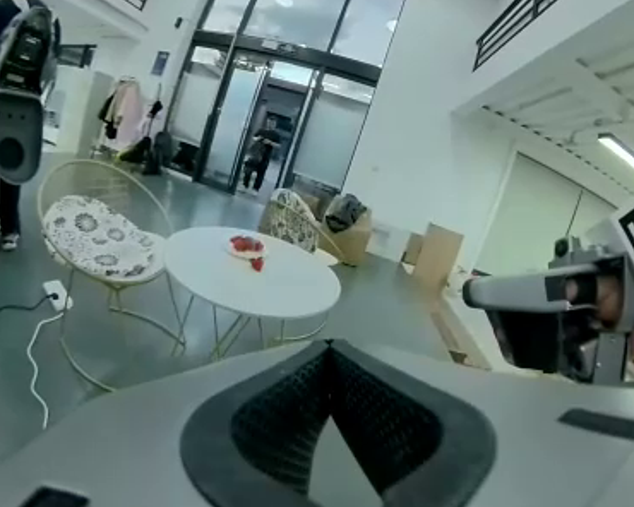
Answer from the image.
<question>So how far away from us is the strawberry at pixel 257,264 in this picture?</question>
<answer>Depth: 0.67 m.</answer>
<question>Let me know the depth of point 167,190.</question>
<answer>Point 167,190 sits about 3.37 m away.</answer>
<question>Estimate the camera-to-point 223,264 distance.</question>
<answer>Roughly 0.64 m.</answer>
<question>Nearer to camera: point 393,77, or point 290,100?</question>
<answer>I'd say point 393,77.</answer>
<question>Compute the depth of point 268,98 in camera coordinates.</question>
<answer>Its depth is about 3.79 m.</answer>
